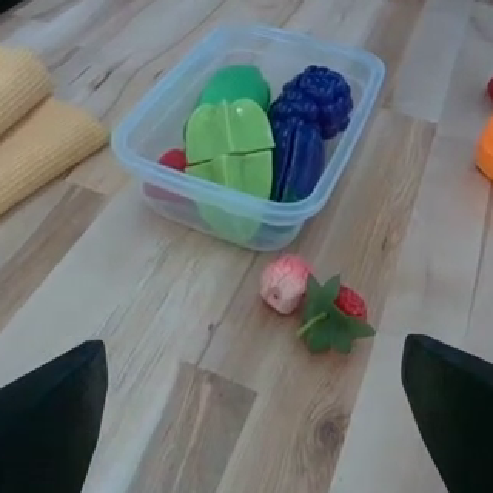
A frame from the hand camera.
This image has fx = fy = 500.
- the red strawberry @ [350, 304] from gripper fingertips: 14.0 cm
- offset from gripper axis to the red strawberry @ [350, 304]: 5.7 cm right, 3.9 cm down
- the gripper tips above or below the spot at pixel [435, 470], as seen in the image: above
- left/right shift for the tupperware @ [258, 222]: 1.6 cm right
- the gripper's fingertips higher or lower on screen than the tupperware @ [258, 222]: lower
